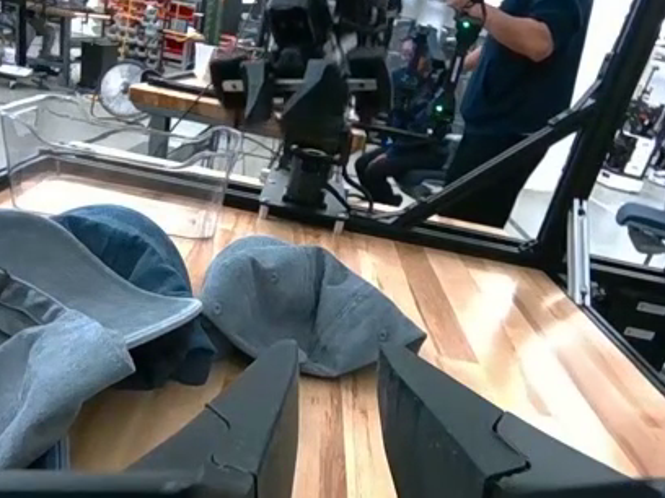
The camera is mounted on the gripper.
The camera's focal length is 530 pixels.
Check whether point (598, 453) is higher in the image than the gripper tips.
No.
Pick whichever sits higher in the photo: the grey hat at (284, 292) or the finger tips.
The grey hat at (284, 292).
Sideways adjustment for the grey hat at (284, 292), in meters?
Left 0.024 m.
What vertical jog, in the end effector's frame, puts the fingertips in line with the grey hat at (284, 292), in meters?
Down 0.099 m.
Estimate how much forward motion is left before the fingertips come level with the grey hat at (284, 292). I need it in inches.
11.7 in.
